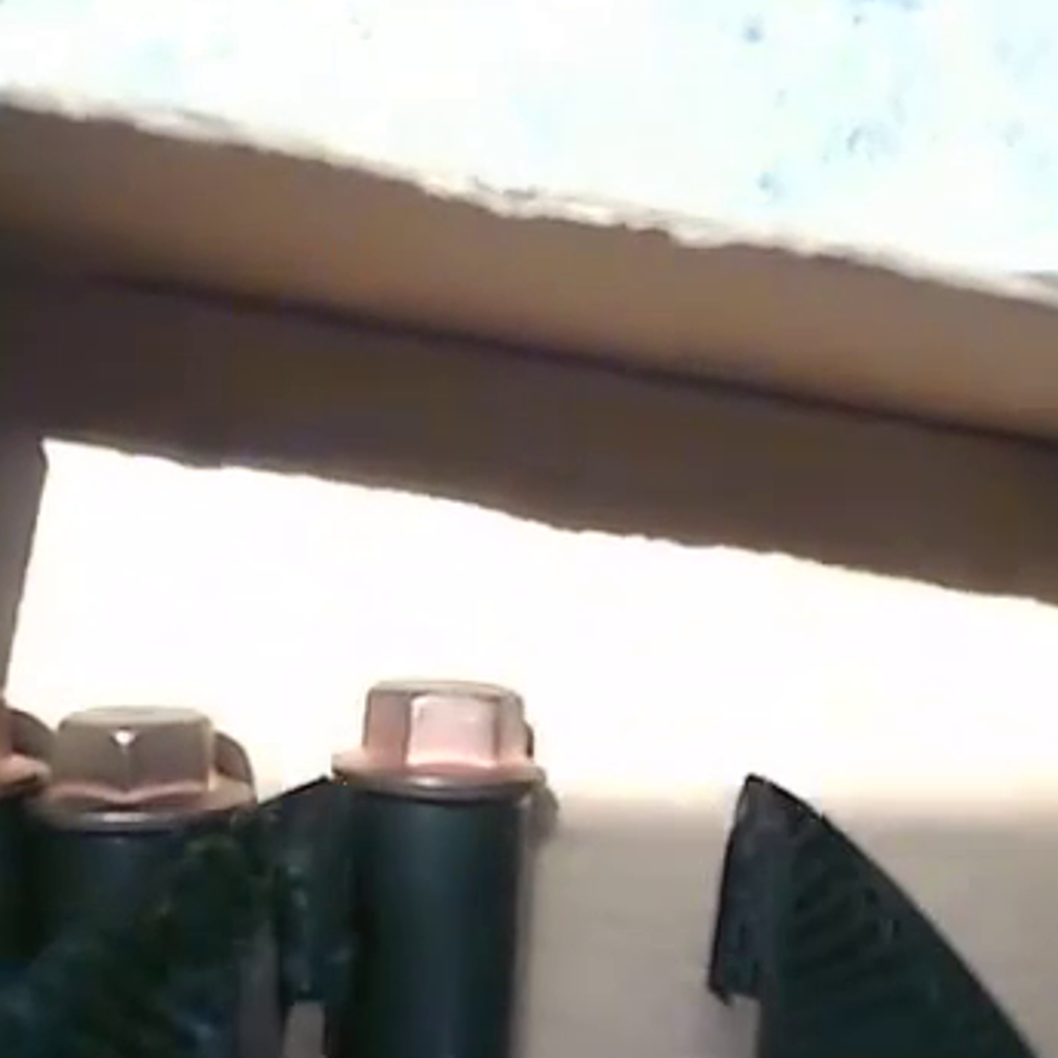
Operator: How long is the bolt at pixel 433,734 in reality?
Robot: 1.6 centimeters
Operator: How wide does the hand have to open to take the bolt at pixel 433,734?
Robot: 1.1 centimeters
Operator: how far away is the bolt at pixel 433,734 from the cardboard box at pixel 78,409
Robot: 5.2 centimeters
